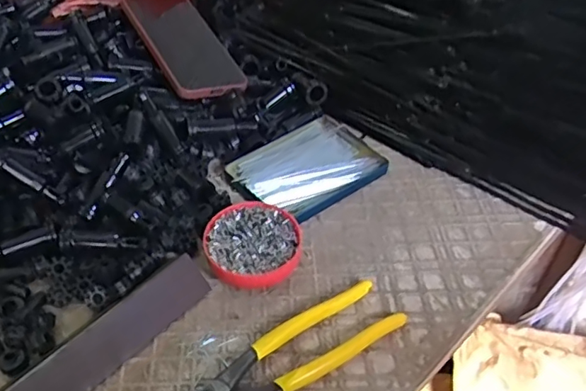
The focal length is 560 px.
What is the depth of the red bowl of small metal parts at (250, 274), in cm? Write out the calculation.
Endpoints: (201, 244), (302, 244)
Real span ≈ 8.1 cm
Apparent span = 302 - 201 = 101 px
Distance from the camera = focal length * real span / apparent span = 560 * 8.1 / 101 = 44.9 cm
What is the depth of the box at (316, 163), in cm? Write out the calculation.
Endpoints: (244, 197), (354, 134)
Real span ≈ 12.0 cm
Apparent span = sqrt((354 - 244)^2 + (197 - 134)^2) = 127 px
Distance from the camera = focal length * real span / apparent span = 560 * 12.0 / 127 = 52.9 cm
